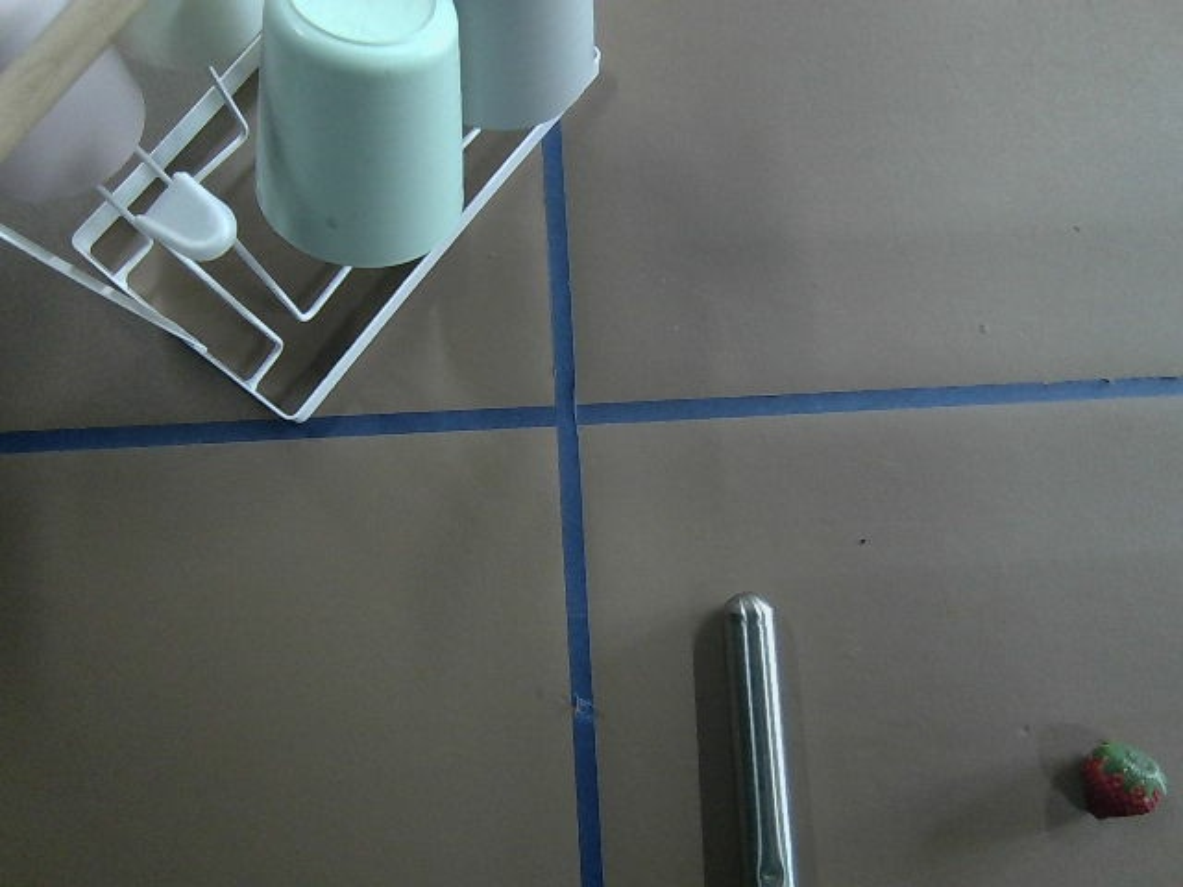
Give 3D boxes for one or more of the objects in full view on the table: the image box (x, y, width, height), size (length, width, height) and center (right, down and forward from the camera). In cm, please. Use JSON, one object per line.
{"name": "red strawberry", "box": [1081, 743, 85, 76], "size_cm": [3.0, 2.8, 3.0], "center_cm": [23.6, 15.0, 38.5]}

